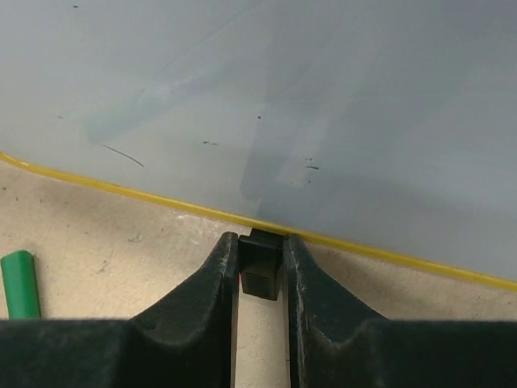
side offset the whiteboard at (x=411, y=104): 2.8 cm to the right
